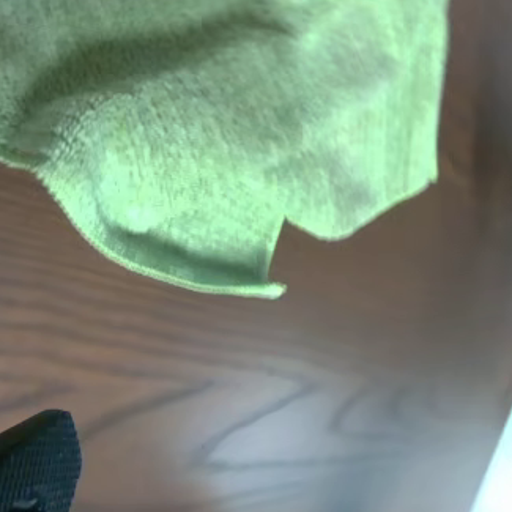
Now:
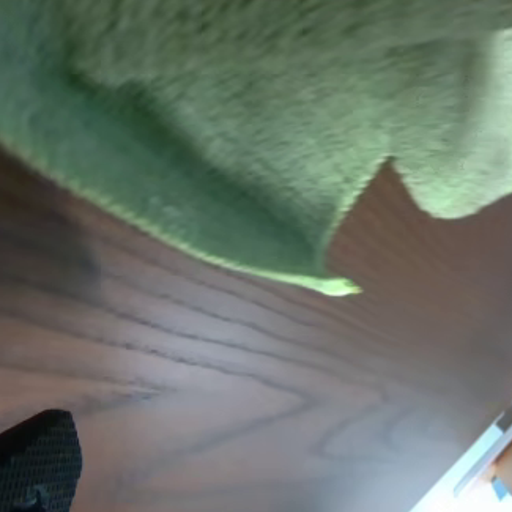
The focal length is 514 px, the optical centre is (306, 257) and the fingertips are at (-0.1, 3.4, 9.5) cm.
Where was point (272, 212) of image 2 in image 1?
[225, 267]
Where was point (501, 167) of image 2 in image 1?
[365, 197]
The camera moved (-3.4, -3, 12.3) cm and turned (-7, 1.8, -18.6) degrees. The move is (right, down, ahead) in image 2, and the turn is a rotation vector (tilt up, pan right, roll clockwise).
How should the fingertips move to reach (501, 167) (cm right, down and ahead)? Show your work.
Match in image 1: (365, 197)
Lens distortion: small
Corrected for the turn = (365, 197) rotated by (7, -1.8, 18.6) degrees = (376, 153)
Shift in x = 376 - 501 = -125 px
Pixels from centre = 376 - 306 = 70 px
Depth = (focal length · move right - pixels from centre · move ahead) / shift = (514 · (-3.4) - 70 · 12.3) / (-125) = (-1747.6 - 861) / (-125) = -2608.6 / (-125) = 20.9 cm
Right of the camera = (x - centre x) · depth / focal length = (501 - 306) · 20.9 / 514 = 7.9 cm
Down from the camera = (y - centre y) · depth / focal length = (167 - 257) · 20.9 / 514 = -3.7 cm
From the fingertips = (right, down, depth) - fingertips = (7.9, -3.7, 20.9) - (-0.1, 3.4, 9.5) = (8.0, -7.1, 11.4) cm
Between the fingers? no
